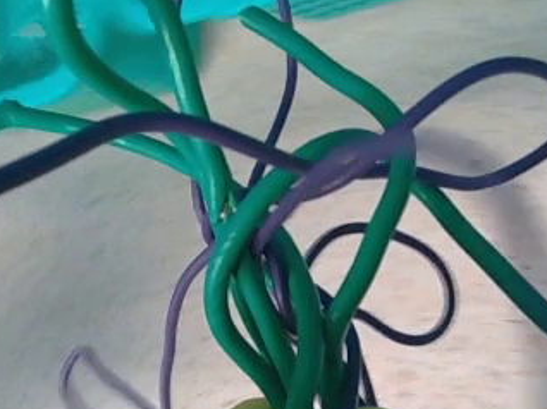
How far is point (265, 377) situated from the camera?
91 millimetres

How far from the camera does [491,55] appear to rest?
292mm

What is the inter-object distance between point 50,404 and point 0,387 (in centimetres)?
5.6

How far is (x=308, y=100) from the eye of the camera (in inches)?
13.73

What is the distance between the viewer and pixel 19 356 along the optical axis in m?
0.467

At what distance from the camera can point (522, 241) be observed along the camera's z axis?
0.900ft

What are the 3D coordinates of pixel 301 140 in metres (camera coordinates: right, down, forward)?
(0.015, -0.033, 0.348)

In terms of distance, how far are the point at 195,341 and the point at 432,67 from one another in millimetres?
193

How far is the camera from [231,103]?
380 millimetres

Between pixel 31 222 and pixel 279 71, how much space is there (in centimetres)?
22.2

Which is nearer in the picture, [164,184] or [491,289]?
[491,289]

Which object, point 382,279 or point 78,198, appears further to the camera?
point 78,198

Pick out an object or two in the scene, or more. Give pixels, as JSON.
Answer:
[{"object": "cables", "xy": [286, 239]}]

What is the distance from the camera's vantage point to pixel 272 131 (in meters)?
0.347

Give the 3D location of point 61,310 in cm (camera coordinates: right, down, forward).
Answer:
(-13.7, 6.8, 44.7)

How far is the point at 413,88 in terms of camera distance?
31.3cm

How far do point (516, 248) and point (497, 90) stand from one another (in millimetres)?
70

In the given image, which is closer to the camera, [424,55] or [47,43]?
[424,55]
